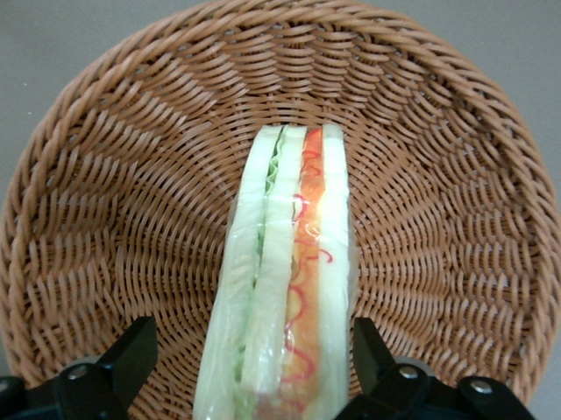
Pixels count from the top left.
distance from camera to pixel x=174, y=110	19.4 cm.
distance from camera to pixel x=358, y=69	18.6 cm.
distance from camera to pixel x=74, y=184	17.9 cm.
distance from camera to pixel x=521, y=215	18.1 cm.
distance from camera to pixel x=223, y=129	20.6 cm.
distance from camera to pixel x=483, y=182	19.3 cm.
